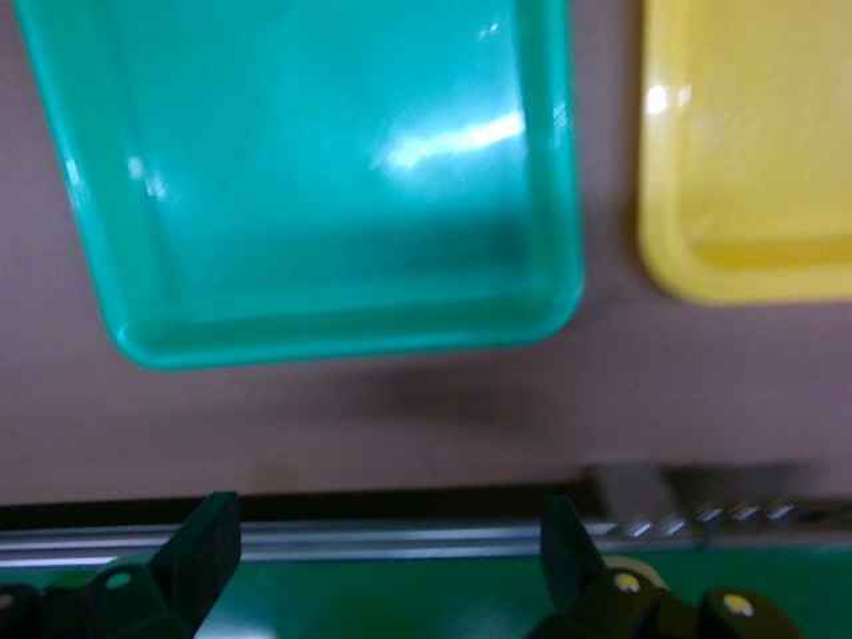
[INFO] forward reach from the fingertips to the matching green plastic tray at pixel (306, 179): 11.9 cm
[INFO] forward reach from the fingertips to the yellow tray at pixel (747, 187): 9.1 cm
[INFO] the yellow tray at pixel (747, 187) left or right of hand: Right
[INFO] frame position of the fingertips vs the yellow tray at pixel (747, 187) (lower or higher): Lower
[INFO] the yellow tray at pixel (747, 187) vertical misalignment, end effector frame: Up by 11.4 cm
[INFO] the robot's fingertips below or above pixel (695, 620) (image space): Above
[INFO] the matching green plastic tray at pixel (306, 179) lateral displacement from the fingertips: Left by 5.2 cm
